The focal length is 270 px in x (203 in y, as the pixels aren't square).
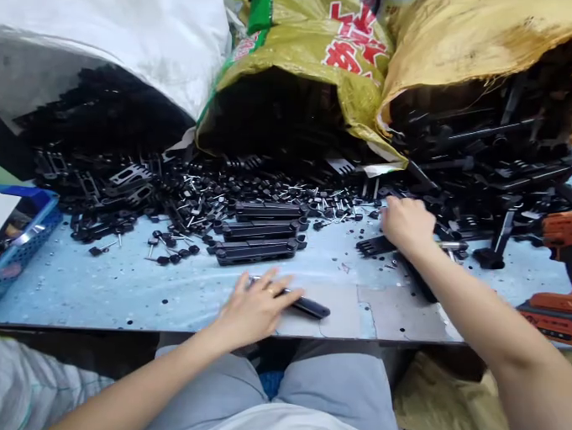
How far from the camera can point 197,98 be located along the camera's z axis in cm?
57.2

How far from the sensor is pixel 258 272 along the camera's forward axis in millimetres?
423

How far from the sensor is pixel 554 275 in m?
0.507

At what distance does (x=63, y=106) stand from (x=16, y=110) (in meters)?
0.100

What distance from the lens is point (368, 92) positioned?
522 millimetres

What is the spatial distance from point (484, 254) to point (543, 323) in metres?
0.164

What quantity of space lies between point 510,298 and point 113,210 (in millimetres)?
743

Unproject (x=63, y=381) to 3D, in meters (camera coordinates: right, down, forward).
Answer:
(-0.385, 0.381, 0.401)

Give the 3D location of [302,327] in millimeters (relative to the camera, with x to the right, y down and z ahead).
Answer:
(26, 229, 380)

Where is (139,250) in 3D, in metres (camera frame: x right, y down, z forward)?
(-0.260, 0.086, 0.459)

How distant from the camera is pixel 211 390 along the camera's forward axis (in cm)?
34.8

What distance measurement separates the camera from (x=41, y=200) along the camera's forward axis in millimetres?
442

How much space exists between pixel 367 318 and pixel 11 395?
0.513 m

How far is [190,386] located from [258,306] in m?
0.208

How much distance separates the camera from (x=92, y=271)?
42.4 centimetres

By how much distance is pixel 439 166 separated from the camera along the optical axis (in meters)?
0.558

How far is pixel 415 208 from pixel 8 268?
2.082 ft

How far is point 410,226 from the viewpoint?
400mm
